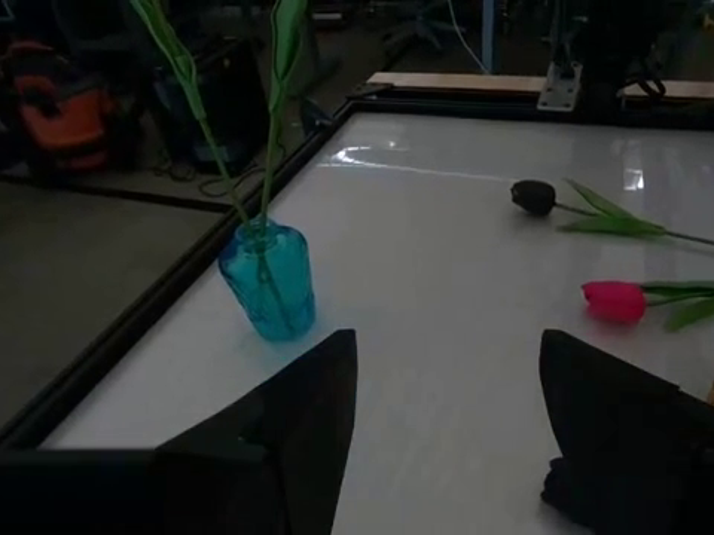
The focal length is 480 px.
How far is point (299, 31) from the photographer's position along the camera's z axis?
0.317 meters

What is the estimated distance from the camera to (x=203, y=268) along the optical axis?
1.691 ft

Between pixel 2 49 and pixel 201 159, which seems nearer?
pixel 201 159

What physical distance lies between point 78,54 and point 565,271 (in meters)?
3.986

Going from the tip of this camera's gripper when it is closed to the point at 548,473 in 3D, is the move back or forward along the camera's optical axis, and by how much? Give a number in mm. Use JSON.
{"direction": "forward", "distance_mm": 185}

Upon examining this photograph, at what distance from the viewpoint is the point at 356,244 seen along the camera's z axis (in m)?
0.511

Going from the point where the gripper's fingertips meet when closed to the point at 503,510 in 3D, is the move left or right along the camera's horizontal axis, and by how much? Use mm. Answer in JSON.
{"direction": "right", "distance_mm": 67}

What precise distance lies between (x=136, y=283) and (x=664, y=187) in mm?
1898

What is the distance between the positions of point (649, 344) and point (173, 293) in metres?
0.427

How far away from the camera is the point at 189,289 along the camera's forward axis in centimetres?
49.7

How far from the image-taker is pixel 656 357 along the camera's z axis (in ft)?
1.121

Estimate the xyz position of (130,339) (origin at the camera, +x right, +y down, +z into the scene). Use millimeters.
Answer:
(-199, 64, 447)

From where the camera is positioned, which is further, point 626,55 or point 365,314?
point 626,55

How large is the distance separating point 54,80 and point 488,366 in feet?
9.826

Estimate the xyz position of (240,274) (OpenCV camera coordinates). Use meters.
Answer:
(-0.087, 0.005, 0.377)

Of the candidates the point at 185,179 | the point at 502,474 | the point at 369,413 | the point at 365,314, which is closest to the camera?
the point at 502,474

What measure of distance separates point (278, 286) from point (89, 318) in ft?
5.658

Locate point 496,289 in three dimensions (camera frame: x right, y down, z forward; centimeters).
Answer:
(12.7, 1.9, 42.6)

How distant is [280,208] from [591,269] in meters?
0.354

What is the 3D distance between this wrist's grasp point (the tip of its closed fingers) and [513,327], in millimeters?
303

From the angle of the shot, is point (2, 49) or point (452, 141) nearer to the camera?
point (452, 141)

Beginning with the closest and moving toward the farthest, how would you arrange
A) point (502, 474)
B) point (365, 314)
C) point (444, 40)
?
point (502, 474)
point (365, 314)
point (444, 40)

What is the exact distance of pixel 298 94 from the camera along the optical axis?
322.0 cm

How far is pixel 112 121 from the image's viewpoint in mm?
2775

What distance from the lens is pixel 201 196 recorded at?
7.928ft

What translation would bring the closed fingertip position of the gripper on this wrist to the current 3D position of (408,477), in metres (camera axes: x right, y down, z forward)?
(0.012, 0.116, 0.201)

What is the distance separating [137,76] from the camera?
9.259 ft
